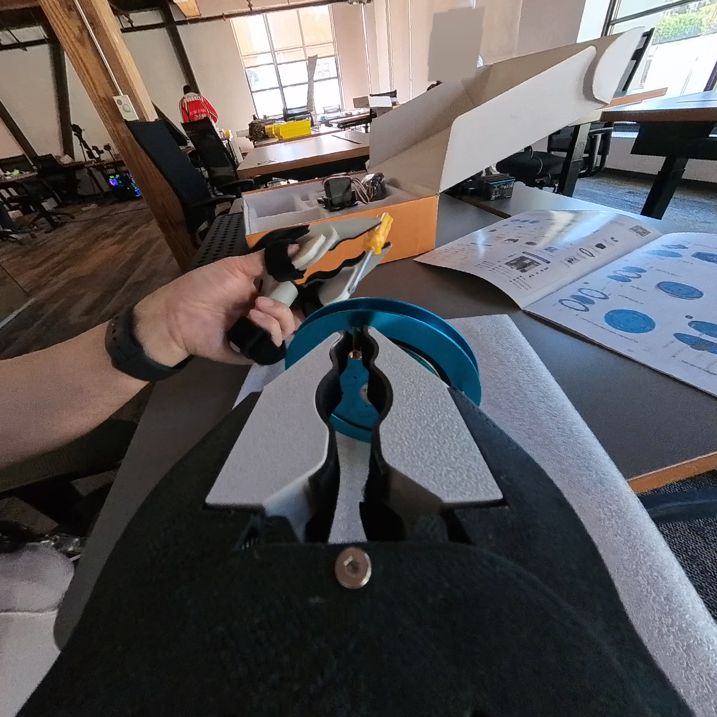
Question: How far does the white foam sheet at pixel (524,427) lie from the point of view of this shot, in cm?
Answer: 22.3 centimetres.

Question: depth from camera for the screwdriver at pixel (375,237)
(in cm)
Answer: 25.5 centimetres.

Question: Let me know the depth of the blue wheel at pixel (427,329). (in cm)
Answer: 14.9 centimetres.

Question: Would you say the point at (564,255) or the grey table at pixel (620,407) is farther from the camera?
Answer: The point at (564,255).

Question: quick q: the orange box at pixel (411,229) farther from cam than the point at (182,673)? (yes/no)
Answer: Yes.

Question: How much distance separates the camera from the open booklet at pixel (582,279), in cm?
Answer: 36.8 centimetres.

Question: For this image, determine the depth of the point at (394,272). (in cm)
Answer: 45.7 centimetres.

